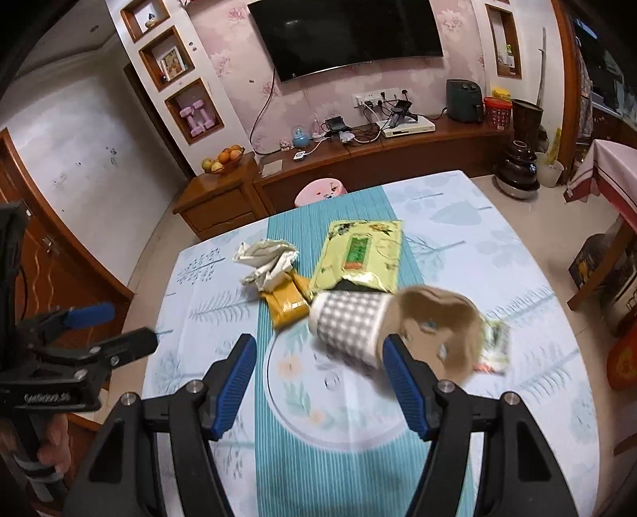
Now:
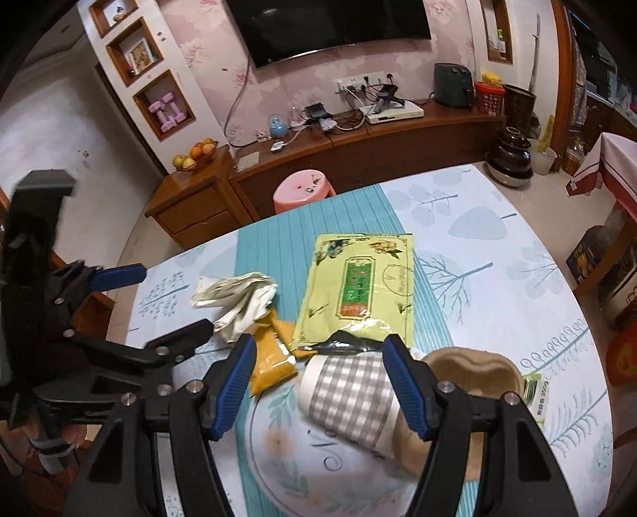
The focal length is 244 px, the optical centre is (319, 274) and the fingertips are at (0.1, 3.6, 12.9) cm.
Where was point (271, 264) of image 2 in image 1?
[294, 240]
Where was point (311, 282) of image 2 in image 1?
[324, 250]
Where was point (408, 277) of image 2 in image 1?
[395, 247]
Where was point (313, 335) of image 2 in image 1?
[323, 283]
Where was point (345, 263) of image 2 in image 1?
[350, 237]
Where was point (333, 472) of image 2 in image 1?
[332, 391]
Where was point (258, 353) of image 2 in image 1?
[282, 298]
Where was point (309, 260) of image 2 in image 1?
[324, 237]
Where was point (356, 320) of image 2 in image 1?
[355, 272]
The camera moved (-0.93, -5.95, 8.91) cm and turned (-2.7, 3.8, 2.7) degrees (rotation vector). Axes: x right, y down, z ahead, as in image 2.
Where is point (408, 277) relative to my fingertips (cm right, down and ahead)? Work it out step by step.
Match in image 1: (395, 247)
Lens distortion: small
With the camera's turn undone = (395, 247) rotated by (2.7, -3.8, -2.7) degrees = (376, 233)
Shift in y = 233 - 277 = -44 px
Pixels from centre = 233 - 274 = -41 px
Depth = (focal length * move down - pixels from centre * move ahead) / shift = (244 * (-5.95) - (-41) * 8.91) / (-44) = (-1451.8 - (-365.31)) / (-44) = -1086.49 / (-44) = 24.7 cm
Right of the camera: about 9.5 cm
Down from the camera: about 0.3 cm
Offset = (right, down, depth) - fingertips = (9.5, 0.3, 24.7) - (0.1, 3.6, 12.9) = (9.4, -3.3, 11.8) cm
Is that point where the fingertips would close? no
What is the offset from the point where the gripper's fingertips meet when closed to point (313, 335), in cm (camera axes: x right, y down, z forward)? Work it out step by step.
Match in image 1: (323, 283)
Lens distortion: small
With the camera's turn undone = (323, 283) rotated by (2.7, -3.8, -2.7) degrees = (307, 272)
Shift in y = 272 - 335 = -63 px
Pixels from centre = 272 - 274 = -2 px
Depth = (focal length * move down - pixels from centre * move ahead) / shift = (244 * (-5.95) - (-2) * 8.91) / (-63) = (-1451.8 - (-17.82)) / (-63) = -1433.98 / (-63) = 22.8 cm
Right of the camera = (x - centre x) * depth / focal length = (313 - 319) * 22.8 / 244 = -0.6 cm
Down from the camera = (y - centre y) * depth / focal length = (335 - 274) * 22.8 / 244 = 5.7 cm
Offset = (right, down, depth) - fingertips = (-0.6, 5.7, 22.8) - (0.1, 3.6, 12.9) = (-0.7, 2.1, 9.9) cm
Is that point where the fingertips would close? no
